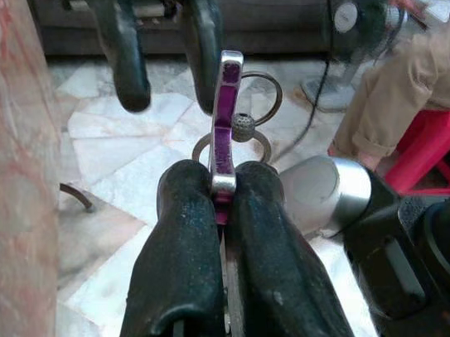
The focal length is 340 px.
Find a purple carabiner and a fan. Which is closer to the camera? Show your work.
Purple carabiner: pixel (230, 70), depth ≈ 9.0 cm
Fan: pixel (365, 23), depth ≈ 119.8 cm
Comparison: 9.0 < 119.8
Answer: purple carabiner
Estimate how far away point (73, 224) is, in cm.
96.9
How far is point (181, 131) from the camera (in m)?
1.232
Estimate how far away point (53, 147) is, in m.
0.770
